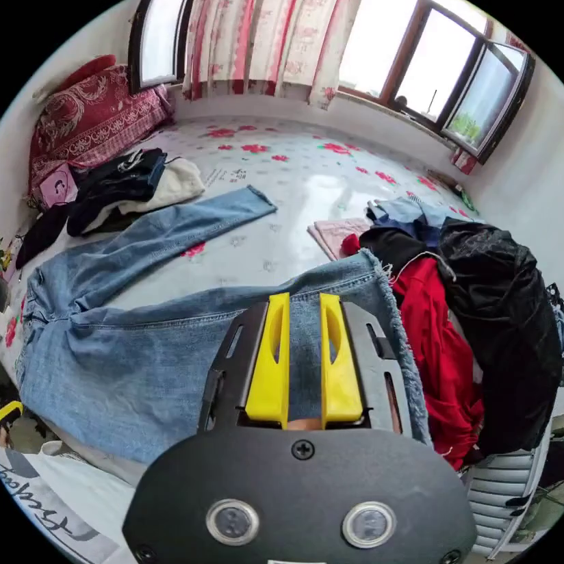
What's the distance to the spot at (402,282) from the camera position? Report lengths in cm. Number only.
44.1
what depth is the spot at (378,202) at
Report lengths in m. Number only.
0.721
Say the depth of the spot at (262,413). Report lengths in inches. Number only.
2.2
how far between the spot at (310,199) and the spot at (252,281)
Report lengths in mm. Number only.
430
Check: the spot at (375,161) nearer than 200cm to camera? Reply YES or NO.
YES.
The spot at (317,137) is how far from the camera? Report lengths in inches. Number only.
49.3
